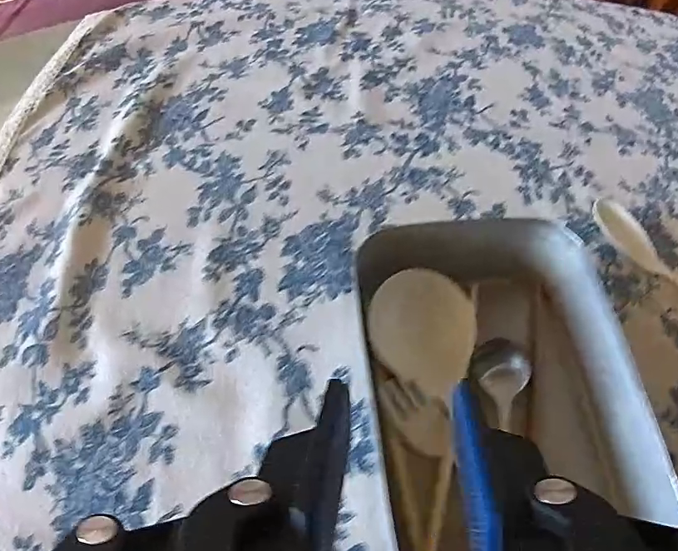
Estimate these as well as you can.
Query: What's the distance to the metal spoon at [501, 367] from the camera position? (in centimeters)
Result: roughly 25.8 cm
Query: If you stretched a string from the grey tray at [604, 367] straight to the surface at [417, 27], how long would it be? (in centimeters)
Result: roughly 42.9 cm
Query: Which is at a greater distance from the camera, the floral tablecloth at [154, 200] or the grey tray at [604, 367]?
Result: the floral tablecloth
